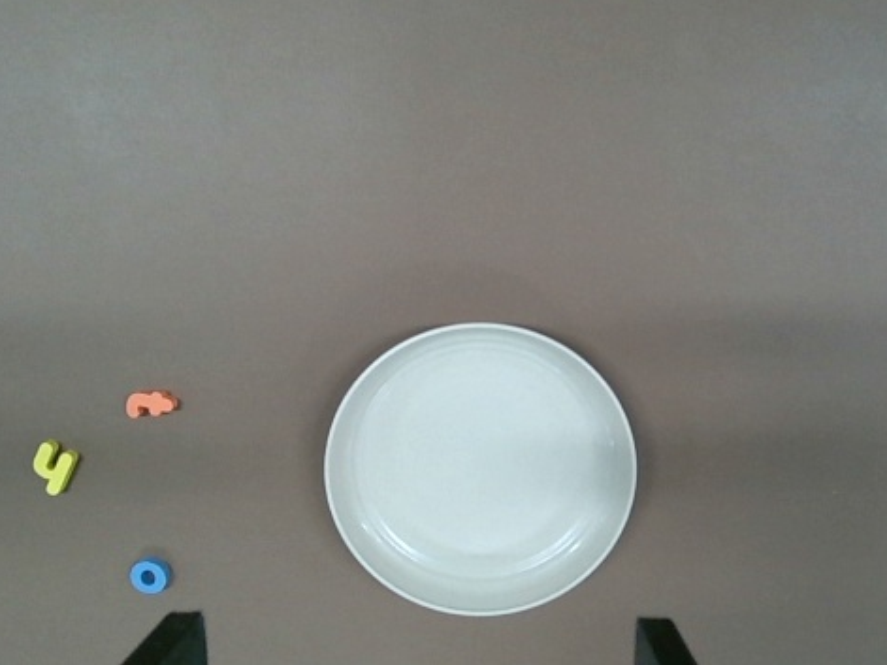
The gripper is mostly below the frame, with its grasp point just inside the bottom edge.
Question: left or right of the gripper, the plate at pixel 481,460?
Answer: right

Question: how far in front of the tool tip is the plate at pixel 481,460, along the approach
(in mm) A rough figure will do. Number only.
Answer: 317

